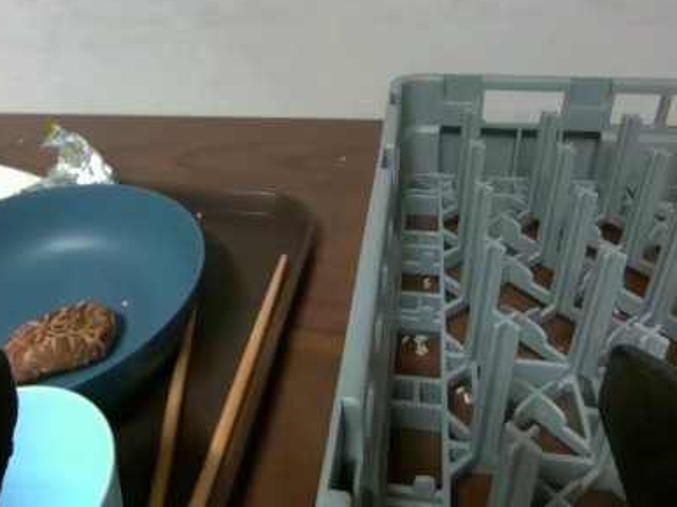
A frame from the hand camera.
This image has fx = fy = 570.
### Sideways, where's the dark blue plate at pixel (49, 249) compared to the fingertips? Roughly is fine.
Maybe 7 in to the left.

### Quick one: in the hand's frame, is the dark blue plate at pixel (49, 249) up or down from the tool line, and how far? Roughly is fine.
It's 5 in down in the gripper's frame.

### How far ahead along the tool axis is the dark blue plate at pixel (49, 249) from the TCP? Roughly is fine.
Around 11 in to go.

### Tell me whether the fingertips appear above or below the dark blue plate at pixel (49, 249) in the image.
The fingertips appear below the dark blue plate at pixel (49, 249) in the image.

